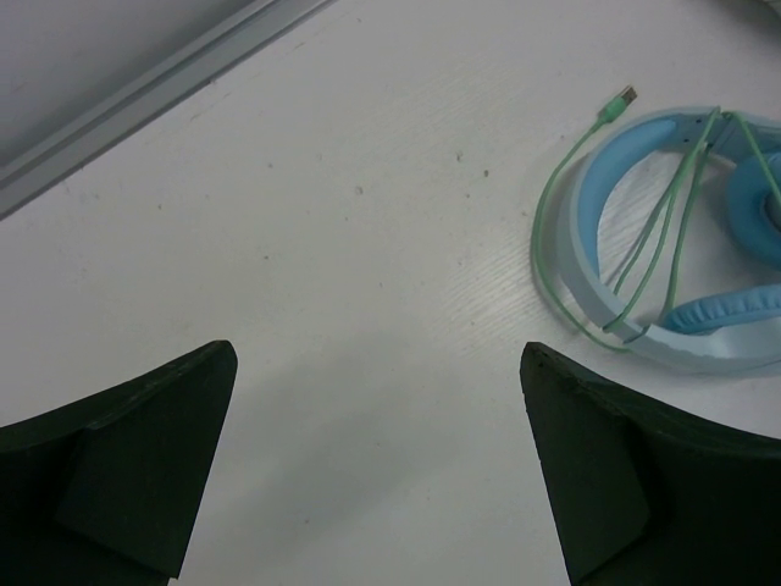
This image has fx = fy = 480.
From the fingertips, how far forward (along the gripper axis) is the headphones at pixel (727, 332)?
about 9.2 centimetres
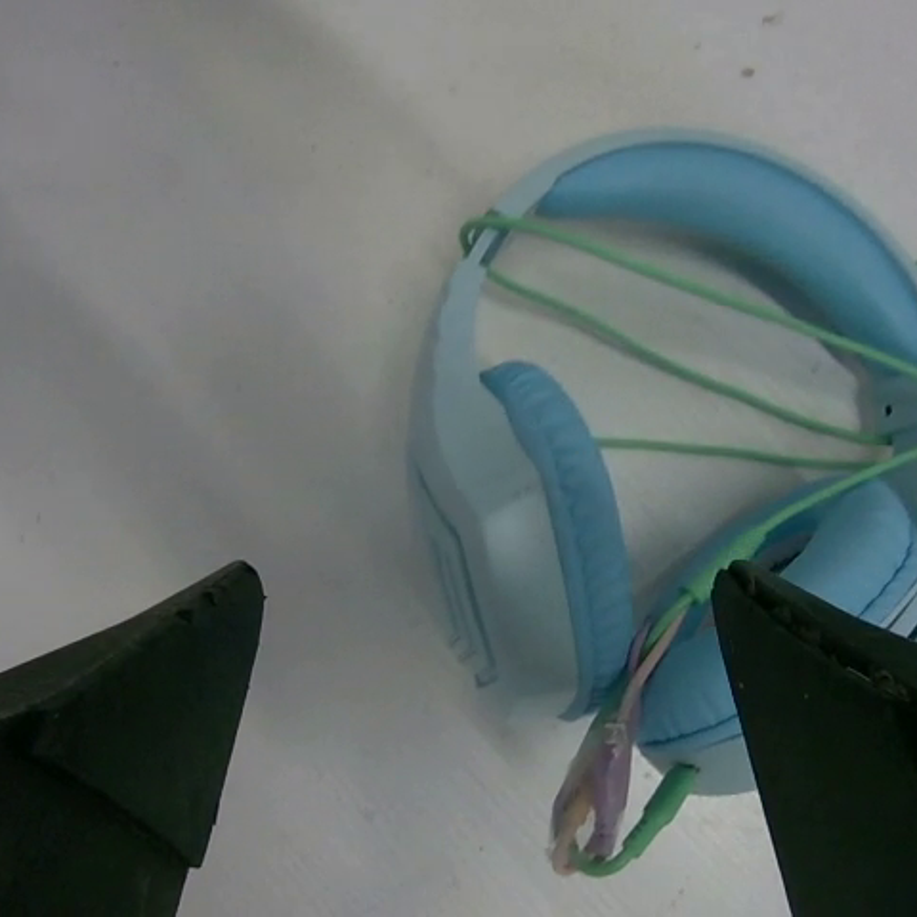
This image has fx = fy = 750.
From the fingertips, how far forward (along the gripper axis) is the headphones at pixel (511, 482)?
about 5.3 centimetres
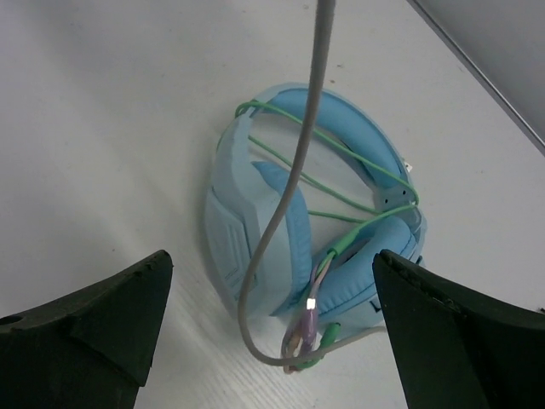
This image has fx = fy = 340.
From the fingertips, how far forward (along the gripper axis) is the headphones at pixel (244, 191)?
about 7.6 centimetres
